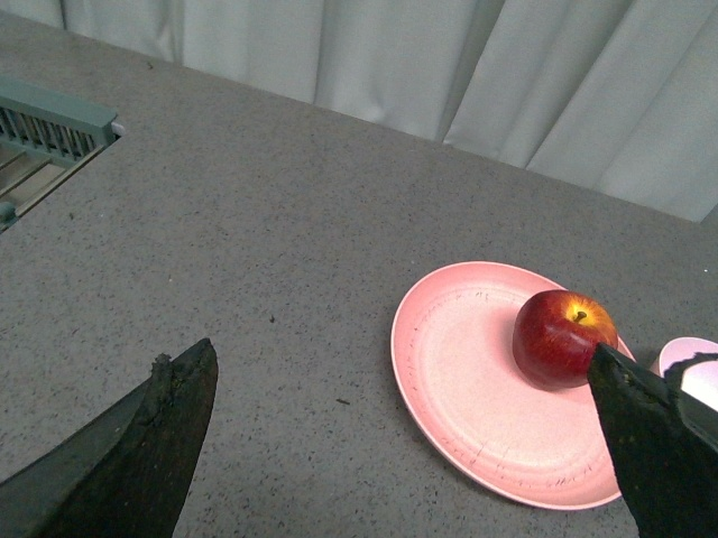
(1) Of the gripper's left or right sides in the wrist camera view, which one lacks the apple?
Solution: left
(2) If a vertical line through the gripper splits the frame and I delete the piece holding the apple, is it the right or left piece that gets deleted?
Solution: right
